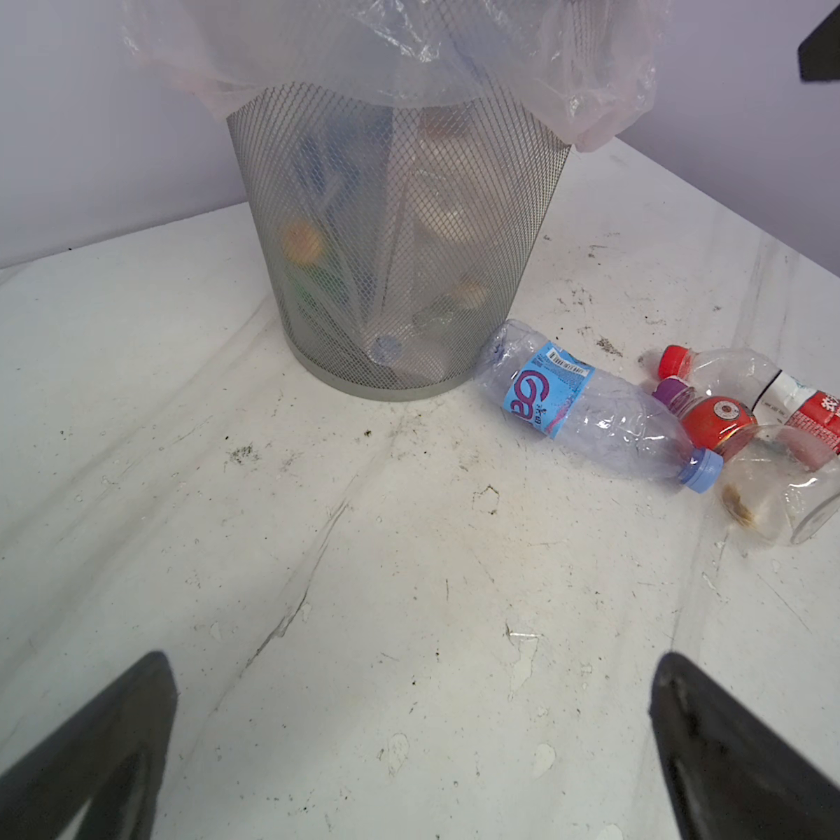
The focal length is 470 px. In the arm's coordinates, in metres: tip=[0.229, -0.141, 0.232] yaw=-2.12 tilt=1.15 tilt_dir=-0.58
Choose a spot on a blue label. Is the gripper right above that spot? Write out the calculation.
Blue label: pixel (549, 383)
Spot straight below the gripper: (384, 776)
Offset right in the image ≈ 0.118 m
Offset up in the image ≈ 0.229 m
Image right, in the arm's axes = (cos(yaw), sin(yaw)) = (cos(-2.12), sin(-2.12)) = (-0.522, -0.853)
Image up, in the arm's axes = (-sin(yaw), cos(yaw)) = (0.853, -0.522)
Move = offset right × image right + offset up × image up = 0.118 × (-0.522, -0.853) + 0.229 × (0.853, -0.522) = (0.134, -0.220) m
Goal = tip + move = (0.229, -0.141) + (0.134, -0.220) = (0.363, -0.361) m
Length of the move = √(0.134² + (-0.220)²) = 0.258 m
Lined up (within 0.02 m)? 0.258 ≥ 0.02, so no
